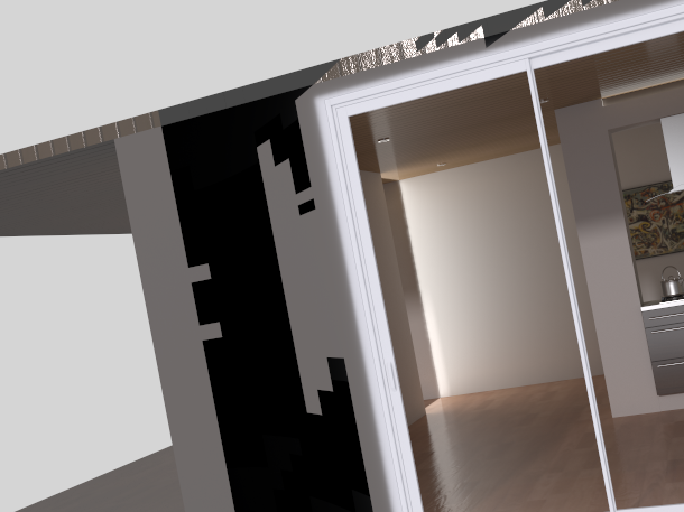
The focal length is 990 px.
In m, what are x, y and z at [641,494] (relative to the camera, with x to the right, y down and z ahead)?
(1.77, 1.41, 5.85)

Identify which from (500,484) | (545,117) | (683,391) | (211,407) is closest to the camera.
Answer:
(211,407)

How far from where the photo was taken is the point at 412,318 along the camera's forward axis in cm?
1220

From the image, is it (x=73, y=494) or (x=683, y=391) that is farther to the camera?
(x=73, y=494)

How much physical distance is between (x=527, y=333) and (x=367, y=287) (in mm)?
6433

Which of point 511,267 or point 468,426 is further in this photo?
point 511,267

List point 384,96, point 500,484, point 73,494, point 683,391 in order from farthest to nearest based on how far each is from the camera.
1. point 73,494
2. point 683,391
3. point 500,484
4. point 384,96

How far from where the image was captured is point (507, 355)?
11818 millimetres

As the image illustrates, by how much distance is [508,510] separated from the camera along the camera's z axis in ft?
19.9

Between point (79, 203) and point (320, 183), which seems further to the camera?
point (79, 203)

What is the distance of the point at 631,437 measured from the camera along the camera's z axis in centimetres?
757

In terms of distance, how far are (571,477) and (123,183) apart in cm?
350

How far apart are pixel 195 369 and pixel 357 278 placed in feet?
3.90

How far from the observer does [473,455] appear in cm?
802

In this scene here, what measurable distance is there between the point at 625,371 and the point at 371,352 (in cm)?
368

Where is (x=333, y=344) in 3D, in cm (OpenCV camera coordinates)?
(-5, 51, 572)

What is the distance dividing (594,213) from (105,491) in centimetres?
534

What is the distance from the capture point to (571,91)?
25.6 feet

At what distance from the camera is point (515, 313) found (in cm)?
1177

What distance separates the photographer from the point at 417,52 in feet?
18.1

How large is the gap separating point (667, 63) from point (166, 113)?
147 inches

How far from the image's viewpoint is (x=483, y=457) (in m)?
7.85

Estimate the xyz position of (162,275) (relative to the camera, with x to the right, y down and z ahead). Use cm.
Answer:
(-111, 12, 609)
